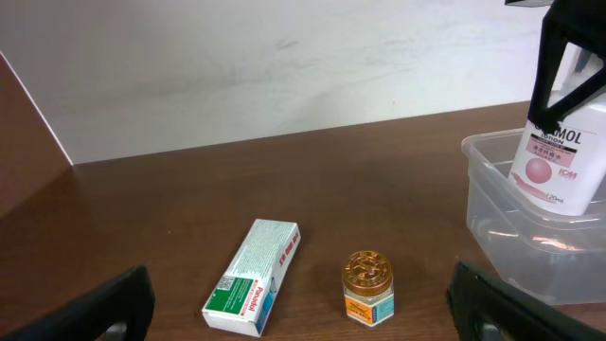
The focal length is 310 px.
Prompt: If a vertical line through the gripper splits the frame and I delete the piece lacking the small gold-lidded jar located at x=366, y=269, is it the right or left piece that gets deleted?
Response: left

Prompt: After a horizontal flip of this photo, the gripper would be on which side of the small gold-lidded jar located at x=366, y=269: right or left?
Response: right

